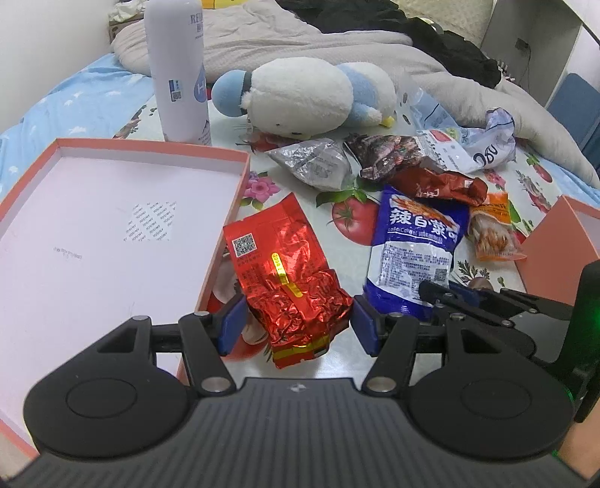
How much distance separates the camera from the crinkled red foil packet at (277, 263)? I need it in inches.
The camera is 6 inches from the crinkled red foil packet at (277, 263).
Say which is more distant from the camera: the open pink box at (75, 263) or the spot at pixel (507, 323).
That's the open pink box at (75, 263).
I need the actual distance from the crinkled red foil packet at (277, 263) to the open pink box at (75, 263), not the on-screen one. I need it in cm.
About 21 centimetres apart.
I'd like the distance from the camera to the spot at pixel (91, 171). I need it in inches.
Looks like 11 inches.
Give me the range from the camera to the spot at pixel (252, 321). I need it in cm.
Around 21 centimetres.
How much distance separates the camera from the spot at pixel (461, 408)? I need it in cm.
The depth is 5 centimetres.
